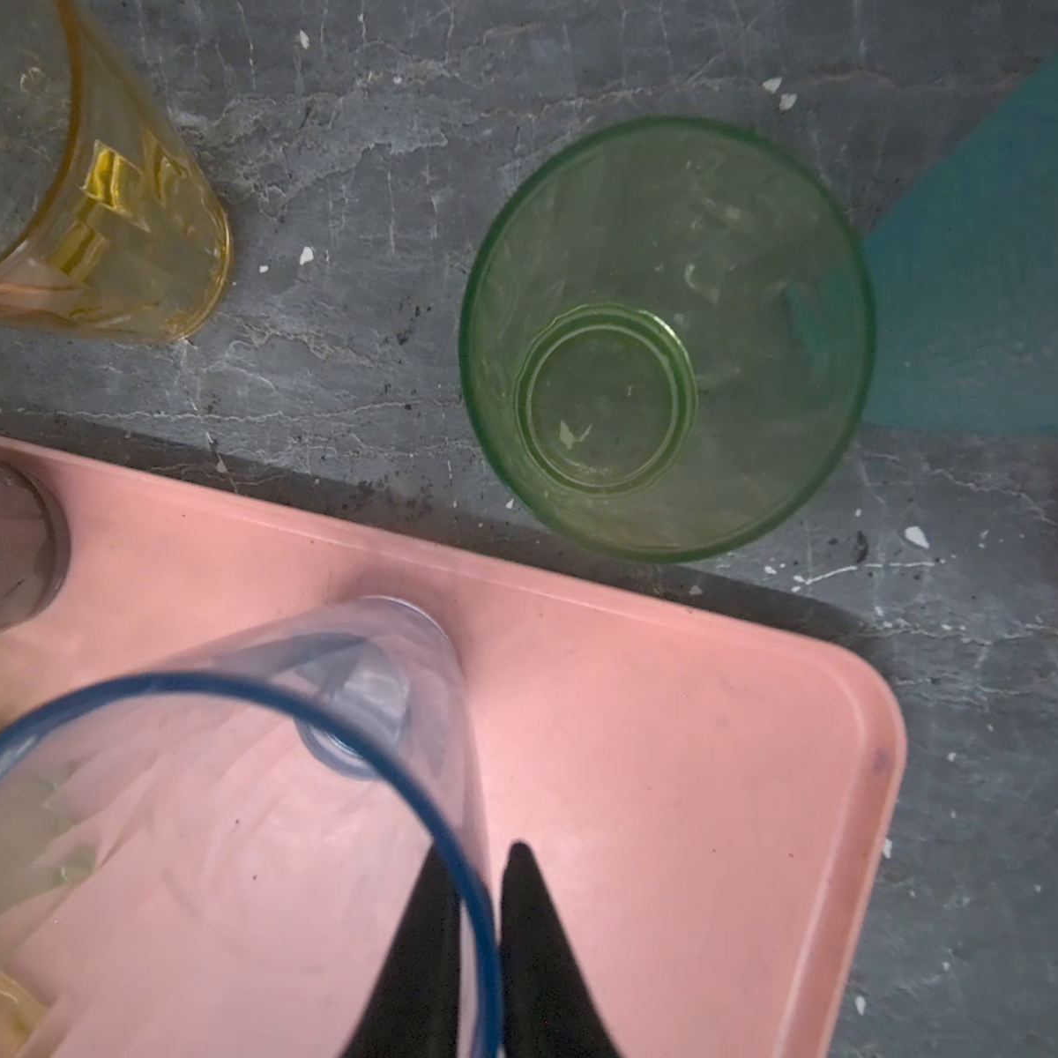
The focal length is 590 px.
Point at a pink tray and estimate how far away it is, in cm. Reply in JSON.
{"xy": [691, 747], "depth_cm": 21.3}
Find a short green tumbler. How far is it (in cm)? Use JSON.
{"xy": [691, 361], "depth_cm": 19.9}
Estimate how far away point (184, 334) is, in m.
0.214
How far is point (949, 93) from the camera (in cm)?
19.7
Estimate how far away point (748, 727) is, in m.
0.211
